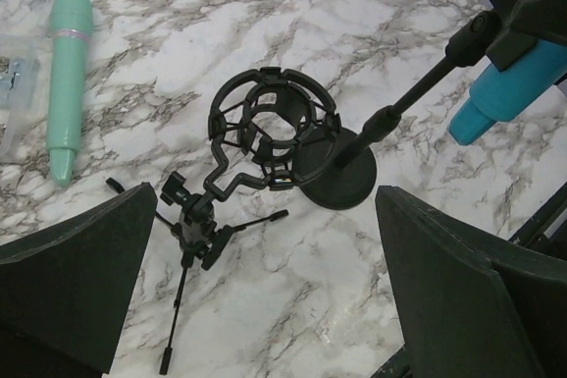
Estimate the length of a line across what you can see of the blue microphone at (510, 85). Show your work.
Actual span ≈ 3.0 cm
Edge pixels: (491, 63), (527, 105)
Span in pixels = √((527 − 491)² + (105 − 63)²) = 55 px
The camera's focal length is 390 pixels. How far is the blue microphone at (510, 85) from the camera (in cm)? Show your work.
Depth = focal length × actual span / span in pixels = 390 × 3.0 / 55 = 21.3 cm
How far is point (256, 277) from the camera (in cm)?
41.5
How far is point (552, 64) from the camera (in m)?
0.19
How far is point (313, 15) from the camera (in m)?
0.58
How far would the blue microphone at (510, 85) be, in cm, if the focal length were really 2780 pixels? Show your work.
Depth = focal length × actual span / span in pixels = 2780 × 3.0 / 55 = 151.6 cm
